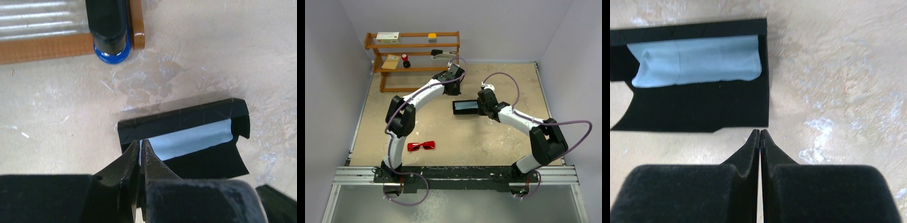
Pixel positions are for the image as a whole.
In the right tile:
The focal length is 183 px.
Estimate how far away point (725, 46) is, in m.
0.19
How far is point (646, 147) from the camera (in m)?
0.23
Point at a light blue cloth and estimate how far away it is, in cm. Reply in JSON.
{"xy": [693, 60], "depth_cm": 19.7}
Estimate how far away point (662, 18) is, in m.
0.20
